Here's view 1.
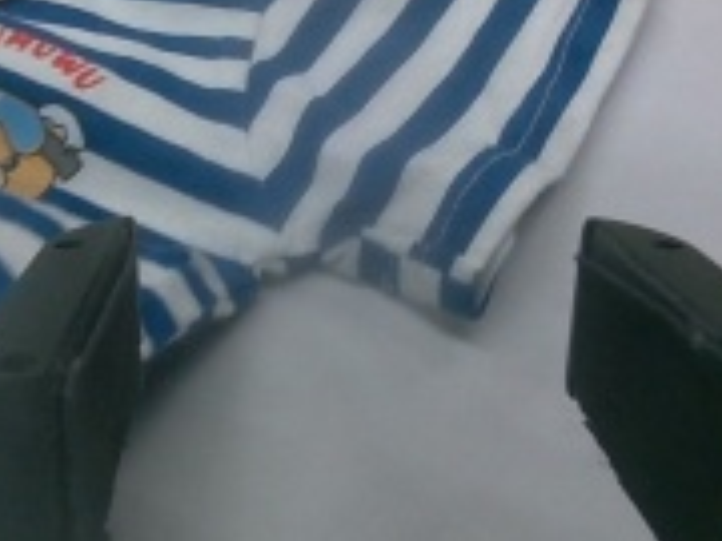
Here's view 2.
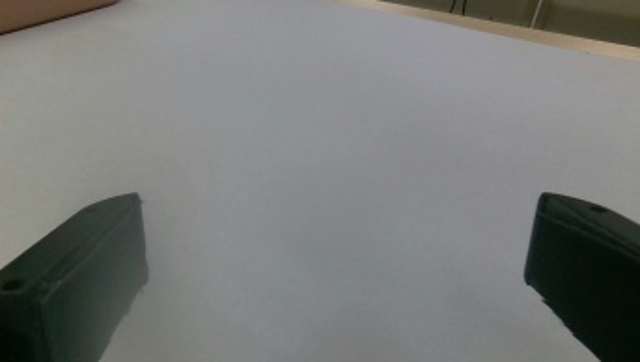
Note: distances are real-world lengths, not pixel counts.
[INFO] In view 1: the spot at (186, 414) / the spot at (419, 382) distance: 4.2 centimeters
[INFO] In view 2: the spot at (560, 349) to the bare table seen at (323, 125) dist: 16.9 centimeters
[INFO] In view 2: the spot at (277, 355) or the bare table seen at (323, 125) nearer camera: the spot at (277, 355)
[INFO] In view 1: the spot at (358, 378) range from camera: 16.1 centimeters
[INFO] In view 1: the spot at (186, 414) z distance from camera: 15.6 centimeters
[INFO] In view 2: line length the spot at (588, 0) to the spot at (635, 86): 116.8 centimeters
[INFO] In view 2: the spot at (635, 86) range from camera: 31.2 centimeters
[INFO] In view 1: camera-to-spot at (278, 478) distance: 15.0 centimeters
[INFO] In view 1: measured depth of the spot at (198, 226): 17.8 centimeters
